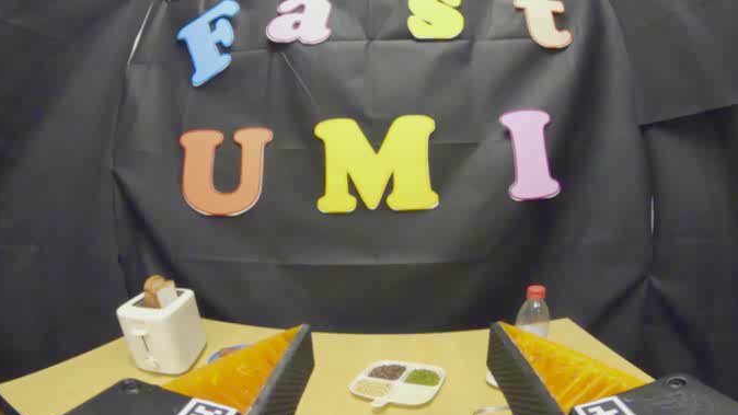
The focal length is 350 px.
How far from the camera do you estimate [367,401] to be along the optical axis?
53.9 centimetres

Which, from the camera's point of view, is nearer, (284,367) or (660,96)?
(284,367)

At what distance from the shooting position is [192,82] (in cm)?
100.5

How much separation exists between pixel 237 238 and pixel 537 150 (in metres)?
0.943

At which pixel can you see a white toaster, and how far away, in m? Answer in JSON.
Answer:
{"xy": [162, 331], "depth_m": 0.521}

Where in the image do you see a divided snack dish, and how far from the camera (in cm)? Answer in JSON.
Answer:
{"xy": [399, 382], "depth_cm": 57.9}

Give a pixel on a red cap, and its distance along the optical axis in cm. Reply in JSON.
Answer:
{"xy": [534, 292], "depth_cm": 52.0}

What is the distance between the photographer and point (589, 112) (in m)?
0.925

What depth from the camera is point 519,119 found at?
96.6cm

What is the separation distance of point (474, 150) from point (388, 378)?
74.4 centimetres

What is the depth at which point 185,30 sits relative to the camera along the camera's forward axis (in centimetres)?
99.8

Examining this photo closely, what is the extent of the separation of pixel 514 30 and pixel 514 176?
0.587m

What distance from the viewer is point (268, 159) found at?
100.9 cm

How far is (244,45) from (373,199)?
0.733 metres

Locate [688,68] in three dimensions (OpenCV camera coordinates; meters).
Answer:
(0.918, -0.440, 0.615)

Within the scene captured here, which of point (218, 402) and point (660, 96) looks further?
point (660, 96)

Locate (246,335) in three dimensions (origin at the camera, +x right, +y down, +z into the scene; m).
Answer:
(-0.319, 0.381, 0.814)

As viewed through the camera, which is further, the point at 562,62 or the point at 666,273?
the point at 562,62

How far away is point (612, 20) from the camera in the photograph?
0.867 m

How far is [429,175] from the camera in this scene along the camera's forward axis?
1.002m
